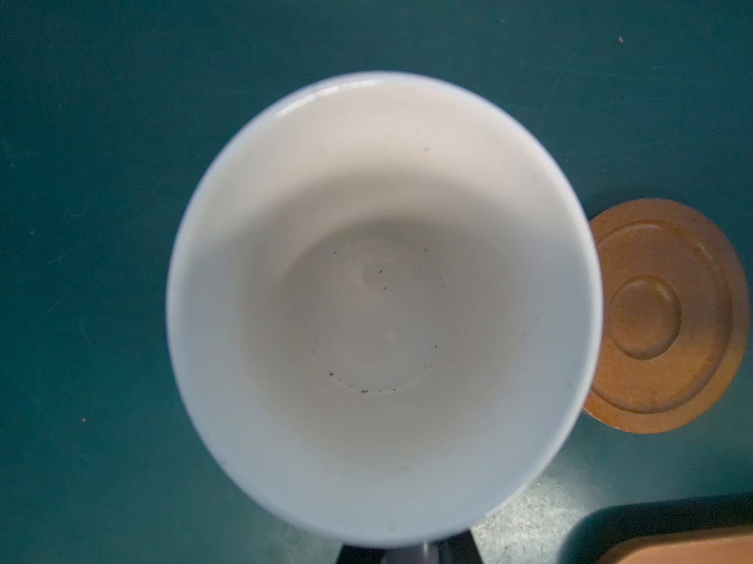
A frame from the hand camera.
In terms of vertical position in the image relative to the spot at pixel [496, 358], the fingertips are further down.
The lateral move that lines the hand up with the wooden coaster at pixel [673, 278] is 137 mm to the right.
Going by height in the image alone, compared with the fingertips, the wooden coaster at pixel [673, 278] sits higher.
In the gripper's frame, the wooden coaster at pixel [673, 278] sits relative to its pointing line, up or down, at 28 mm up.
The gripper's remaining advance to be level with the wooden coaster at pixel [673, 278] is 87 mm.
